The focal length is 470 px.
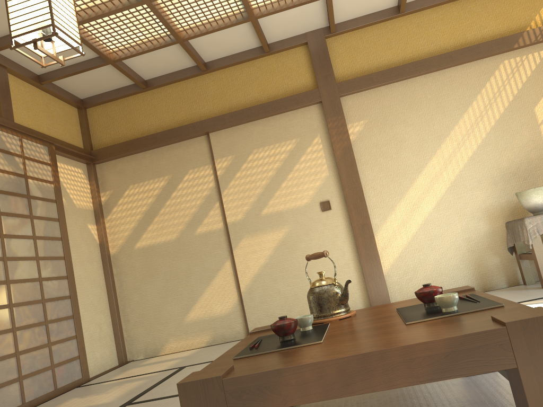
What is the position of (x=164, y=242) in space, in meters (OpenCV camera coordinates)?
(-1.18, 0.43, 5.15)

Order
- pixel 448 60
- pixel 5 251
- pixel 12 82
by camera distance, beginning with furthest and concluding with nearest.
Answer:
pixel 448 60
pixel 12 82
pixel 5 251

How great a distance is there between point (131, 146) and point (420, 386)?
4.18 meters

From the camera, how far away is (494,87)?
15.3 feet

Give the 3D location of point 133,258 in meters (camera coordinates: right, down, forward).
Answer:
(-1.52, 0.61, 5.20)

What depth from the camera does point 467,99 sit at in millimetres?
4695

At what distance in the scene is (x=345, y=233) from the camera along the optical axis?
15.7ft

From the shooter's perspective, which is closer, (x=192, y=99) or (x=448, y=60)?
(x=448, y=60)

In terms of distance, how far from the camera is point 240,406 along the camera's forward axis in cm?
125

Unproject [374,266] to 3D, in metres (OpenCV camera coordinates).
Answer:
(1.01, 0.62, 4.62)

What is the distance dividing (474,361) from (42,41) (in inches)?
85.2

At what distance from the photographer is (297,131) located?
16.4ft

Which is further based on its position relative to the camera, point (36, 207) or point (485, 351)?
point (36, 207)

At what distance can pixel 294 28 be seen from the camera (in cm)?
487

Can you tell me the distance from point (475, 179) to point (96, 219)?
4.00 meters

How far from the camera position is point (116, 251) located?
5.24m

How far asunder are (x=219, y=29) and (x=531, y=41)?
302cm

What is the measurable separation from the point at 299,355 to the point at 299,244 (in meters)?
3.49

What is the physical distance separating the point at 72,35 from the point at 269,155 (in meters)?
2.94

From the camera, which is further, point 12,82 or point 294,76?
point 294,76

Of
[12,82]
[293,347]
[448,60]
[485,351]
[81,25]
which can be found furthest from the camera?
[448,60]

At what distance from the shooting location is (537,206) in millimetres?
4000

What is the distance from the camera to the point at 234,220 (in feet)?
16.4
